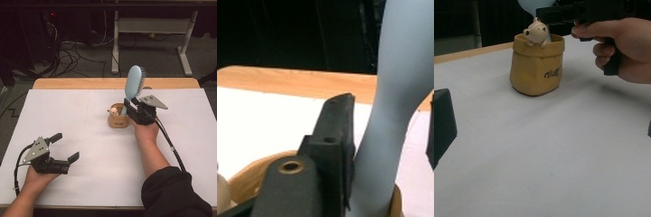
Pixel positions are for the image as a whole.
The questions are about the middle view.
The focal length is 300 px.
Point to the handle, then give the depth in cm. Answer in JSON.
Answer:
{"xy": [388, 134], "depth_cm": 8.3}

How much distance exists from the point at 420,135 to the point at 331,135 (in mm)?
189

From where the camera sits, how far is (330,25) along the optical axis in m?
1.538

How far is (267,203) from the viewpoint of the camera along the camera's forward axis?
0.191 ft

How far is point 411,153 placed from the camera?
231 millimetres

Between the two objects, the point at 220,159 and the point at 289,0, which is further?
the point at 289,0

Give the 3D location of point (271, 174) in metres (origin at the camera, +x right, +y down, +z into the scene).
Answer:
(-0.011, 0.014, 0.067)

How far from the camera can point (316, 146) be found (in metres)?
0.071

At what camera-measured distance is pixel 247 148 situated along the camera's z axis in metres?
0.292

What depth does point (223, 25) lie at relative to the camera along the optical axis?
4.326 feet

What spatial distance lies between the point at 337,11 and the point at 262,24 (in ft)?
1.306

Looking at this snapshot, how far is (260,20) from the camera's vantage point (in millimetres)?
1338

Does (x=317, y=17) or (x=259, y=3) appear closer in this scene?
(x=259, y=3)

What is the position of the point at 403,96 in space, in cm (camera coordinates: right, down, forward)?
(2.0, -0.3, 7.6)

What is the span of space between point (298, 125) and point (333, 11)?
4.294 feet

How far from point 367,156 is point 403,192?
129mm

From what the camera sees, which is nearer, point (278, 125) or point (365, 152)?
point (365, 152)

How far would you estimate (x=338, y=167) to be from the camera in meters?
0.071
